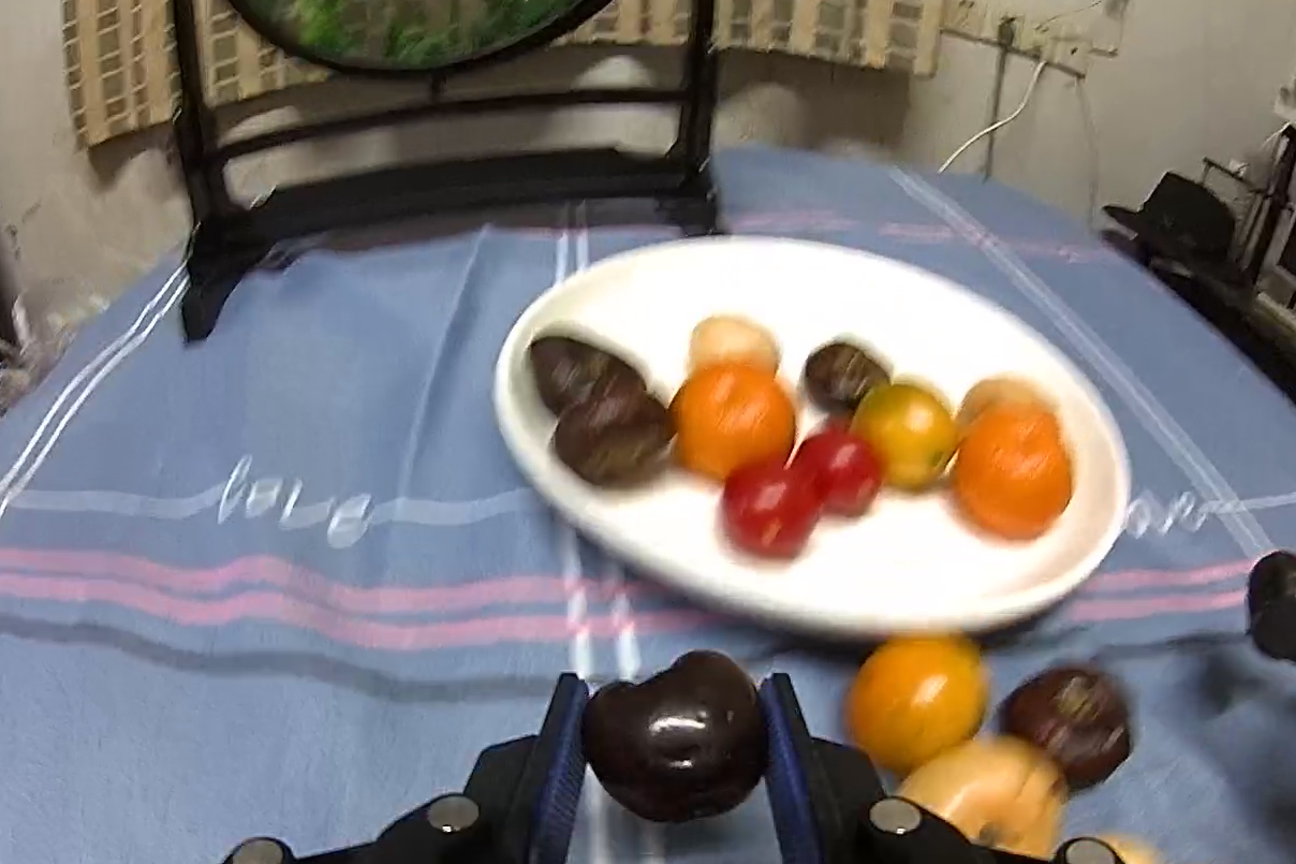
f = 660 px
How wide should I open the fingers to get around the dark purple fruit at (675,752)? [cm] Around 3.1 centimeters, I'd say.
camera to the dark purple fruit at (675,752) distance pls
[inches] Depth: 4.1 inches.
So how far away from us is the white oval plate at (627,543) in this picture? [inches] I'd say 6.9 inches.
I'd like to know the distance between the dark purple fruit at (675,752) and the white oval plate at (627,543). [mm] I get 80 millimeters.
